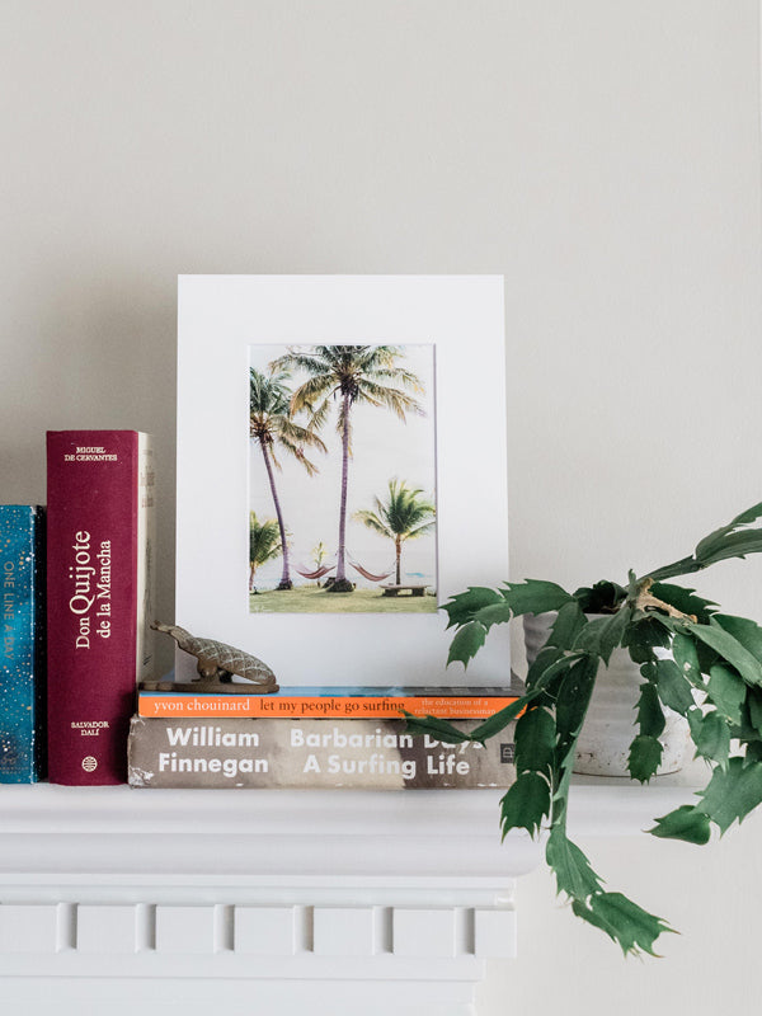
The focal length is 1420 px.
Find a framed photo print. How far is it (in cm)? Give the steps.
Pixel: (339, 470)
Endpoints: (332, 276), (351, 683)
Size in the image = sqrt((351 - 332)^2 + (683 - 276)^2) = 407 px
Physical size ≈ 25.2 cm
Depth = focal length * physical size / size in the image = 1420 * 25.2 / 407 = 87.9 cm
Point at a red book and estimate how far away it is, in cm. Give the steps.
Pixel: (98, 598)
Endpoints: (90, 784), (103, 431)
Size in the image = sqrt((103 - 90)^2 + (784 - 431)^2) = 353 px
Physical size ≈ 20.4 cm
Depth = focal length * physical size / size in the image = 1420 * 20.4 / 353 = 82.1 cm
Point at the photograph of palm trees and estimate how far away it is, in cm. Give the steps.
Pixel: (340, 479)
Endpoints: (340, 347), (343, 611)
Size in the image = sqrt((343 - 340)^2 + (611 - 347)^2) = 264 px
Physical size ≈ 16.4 cm
Depth = focal length * physical size / size in the image = 1420 * 16.4 / 264 = 88.2 cm
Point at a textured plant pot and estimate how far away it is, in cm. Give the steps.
Pixel: (614, 713)
Endpoints: (525, 615), (667, 772)
Size in the image = sqrt((667 - 525)^2 + (772 - 615)^2) = 212 px
Physical size ≈ 12.3 cm
Depth = focal length * physical size / size in the image = 1420 * 12.3 / 212 = 82.4 cm
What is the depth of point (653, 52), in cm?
97.8
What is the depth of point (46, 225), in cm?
97.9
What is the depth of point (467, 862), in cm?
83.3
